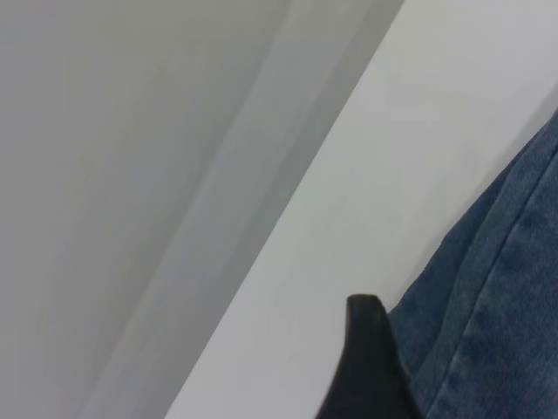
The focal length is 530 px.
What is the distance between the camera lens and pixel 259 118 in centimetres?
40.5

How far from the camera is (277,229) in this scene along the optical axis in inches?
14.21

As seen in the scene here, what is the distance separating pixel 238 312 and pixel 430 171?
157 millimetres

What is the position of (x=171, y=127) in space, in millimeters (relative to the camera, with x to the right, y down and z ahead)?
(-85, -66, 402)

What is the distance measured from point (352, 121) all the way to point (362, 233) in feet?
0.248

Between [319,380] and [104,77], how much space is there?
0.822 ft

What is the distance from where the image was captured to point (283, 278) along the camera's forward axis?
34.9cm

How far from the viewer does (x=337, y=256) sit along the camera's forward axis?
13.05 inches

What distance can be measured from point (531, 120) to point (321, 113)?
0.458 feet

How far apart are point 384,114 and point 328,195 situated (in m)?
0.062

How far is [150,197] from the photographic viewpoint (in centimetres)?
41.1

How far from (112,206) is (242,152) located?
0.347 feet

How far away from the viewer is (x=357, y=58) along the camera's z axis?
0.366 metres

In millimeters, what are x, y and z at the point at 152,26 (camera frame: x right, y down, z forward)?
(-94, -135, 383)

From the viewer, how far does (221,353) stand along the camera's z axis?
364 mm

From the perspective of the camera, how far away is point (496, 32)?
31.0 centimetres

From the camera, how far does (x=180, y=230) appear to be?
418 millimetres

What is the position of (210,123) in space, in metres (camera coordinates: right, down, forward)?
(-0.057, -0.071, 0.410)
